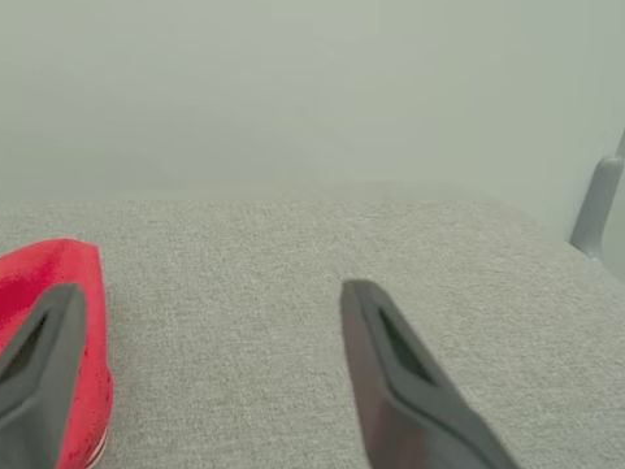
Between point (571,376) and point (267,447), the nearer to the camera turns out to be point (267,447).
Between point (595,34) and point (587,435), the lens is nearest to point (587,435).
Measured from the camera, point (396,253) is 41.2 centimeters away.
distance from point (396,253) to point (144,24) is roughly 43.7 centimeters
